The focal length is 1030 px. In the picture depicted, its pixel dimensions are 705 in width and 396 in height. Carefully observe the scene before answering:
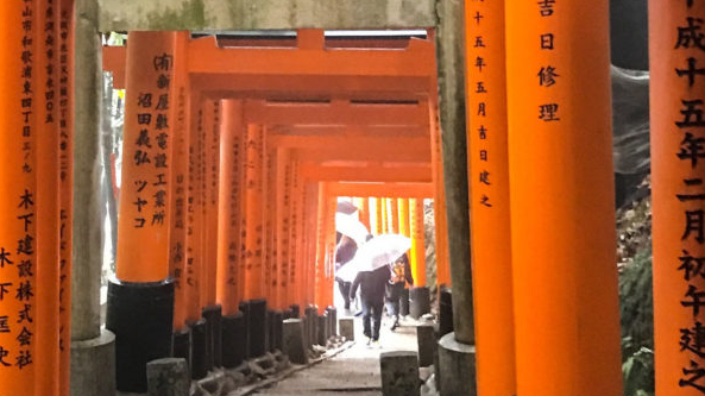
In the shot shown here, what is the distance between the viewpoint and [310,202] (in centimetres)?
2263

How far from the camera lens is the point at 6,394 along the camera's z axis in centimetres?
479

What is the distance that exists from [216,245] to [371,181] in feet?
32.5

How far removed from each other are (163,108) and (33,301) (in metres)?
4.10

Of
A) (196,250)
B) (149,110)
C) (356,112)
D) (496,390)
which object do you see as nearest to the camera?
(496,390)

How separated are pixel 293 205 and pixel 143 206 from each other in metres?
9.73

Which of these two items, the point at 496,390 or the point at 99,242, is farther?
the point at 99,242

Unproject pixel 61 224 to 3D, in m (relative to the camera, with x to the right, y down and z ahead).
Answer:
(-1.68, 0.15, 5.91)

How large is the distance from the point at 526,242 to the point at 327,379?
912cm

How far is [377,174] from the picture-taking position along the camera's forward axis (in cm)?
2174

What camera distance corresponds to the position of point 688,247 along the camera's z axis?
2957mm

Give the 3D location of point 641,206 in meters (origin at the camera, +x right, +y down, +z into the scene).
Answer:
(2.69, 0.07, 9.68)

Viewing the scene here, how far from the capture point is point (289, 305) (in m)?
17.6

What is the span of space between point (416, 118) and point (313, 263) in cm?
812

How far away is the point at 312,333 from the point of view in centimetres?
1839

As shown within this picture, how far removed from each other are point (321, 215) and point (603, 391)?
69.2 ft

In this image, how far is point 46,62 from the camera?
5428mm

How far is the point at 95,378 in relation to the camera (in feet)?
24.9

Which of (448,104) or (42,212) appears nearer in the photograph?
(42,212)

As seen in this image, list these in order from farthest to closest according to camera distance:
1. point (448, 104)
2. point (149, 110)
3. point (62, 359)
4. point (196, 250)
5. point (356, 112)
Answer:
1. point (356, 112)
2. point (196, 250)
3. point (149, 110)
4. point (448, 104)
5. point (62, 359)

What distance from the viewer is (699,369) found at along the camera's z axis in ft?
9.61

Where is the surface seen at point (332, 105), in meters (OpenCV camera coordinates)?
(-0.28, -1.27, 14.08)

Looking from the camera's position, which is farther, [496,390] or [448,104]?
[448,104]
